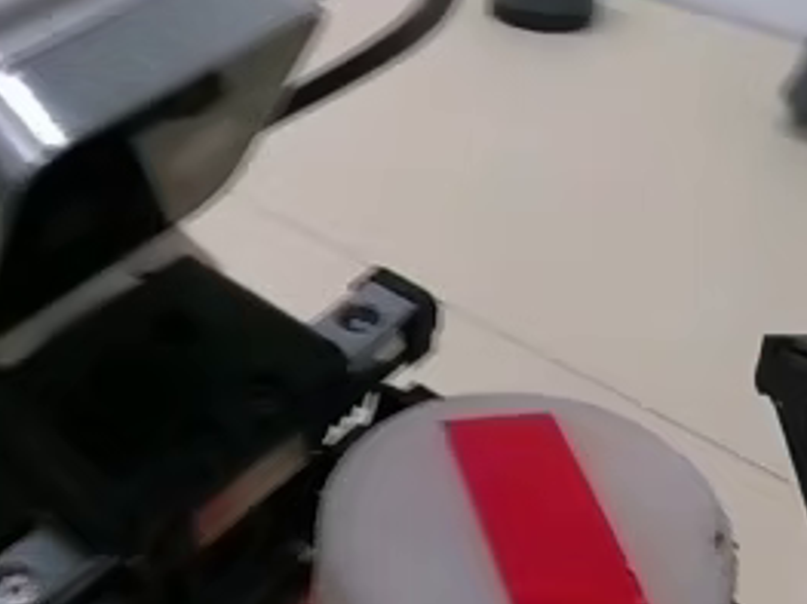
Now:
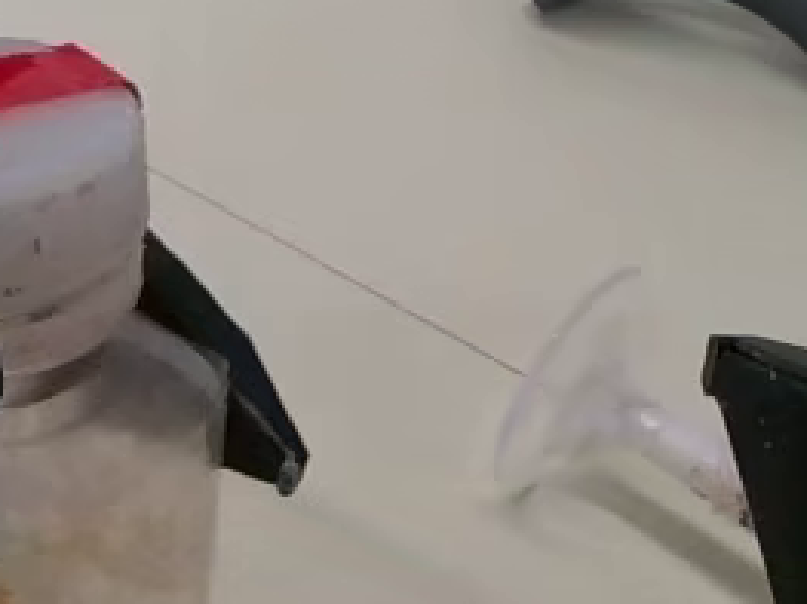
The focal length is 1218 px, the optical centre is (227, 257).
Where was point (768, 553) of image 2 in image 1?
on the gripper
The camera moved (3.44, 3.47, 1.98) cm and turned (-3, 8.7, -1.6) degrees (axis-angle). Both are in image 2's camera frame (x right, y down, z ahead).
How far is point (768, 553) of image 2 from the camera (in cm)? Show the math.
In image 1: it moves with the camera, so can't triangulate
Depth ≈ 9.5 cm
